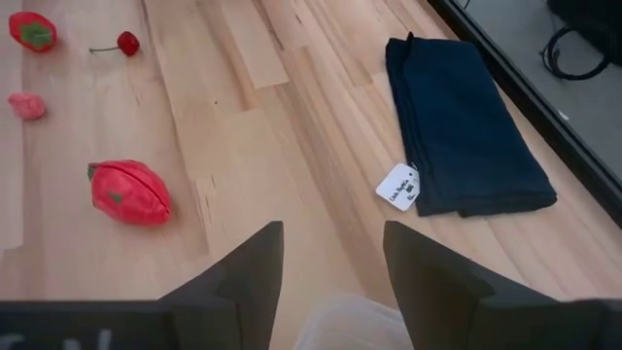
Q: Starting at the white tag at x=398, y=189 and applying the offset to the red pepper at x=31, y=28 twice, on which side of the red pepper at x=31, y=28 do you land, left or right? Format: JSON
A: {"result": "left"}
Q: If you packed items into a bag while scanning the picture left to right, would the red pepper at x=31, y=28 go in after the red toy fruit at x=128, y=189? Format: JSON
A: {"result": "no"}
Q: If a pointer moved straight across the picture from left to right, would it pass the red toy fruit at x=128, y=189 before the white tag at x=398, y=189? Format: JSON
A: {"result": "yes"}
